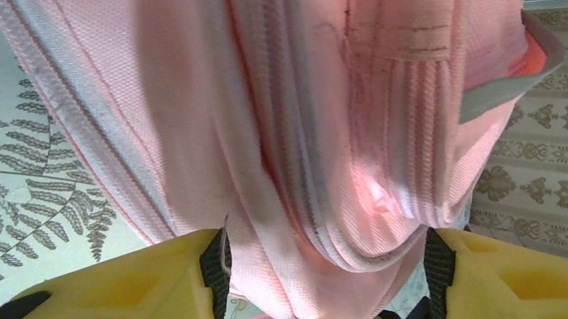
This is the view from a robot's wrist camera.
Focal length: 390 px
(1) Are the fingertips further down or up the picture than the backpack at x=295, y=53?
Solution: down
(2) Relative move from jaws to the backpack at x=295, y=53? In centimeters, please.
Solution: 0.8 cm to the left, 4.3 cm up, 1.7 cm forward
